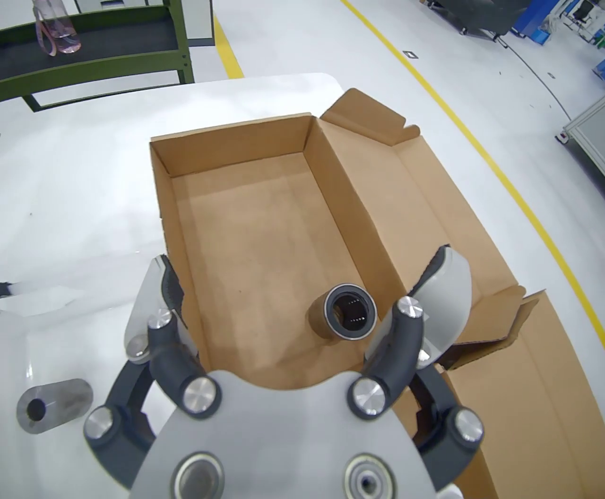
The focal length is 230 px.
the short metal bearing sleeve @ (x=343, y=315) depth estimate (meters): 0.253
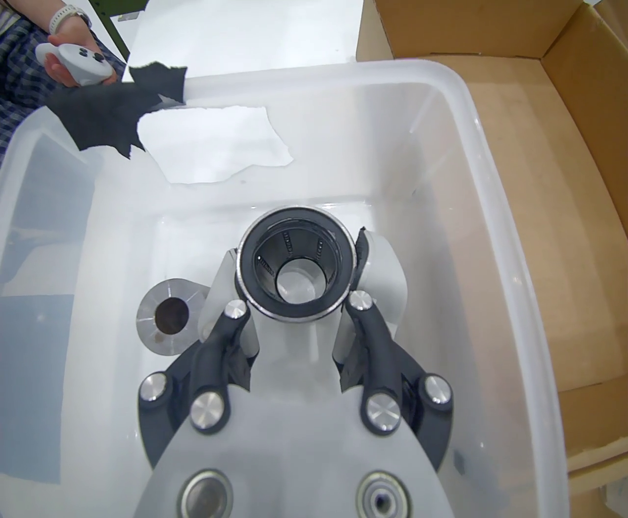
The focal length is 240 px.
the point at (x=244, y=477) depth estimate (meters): 0.047
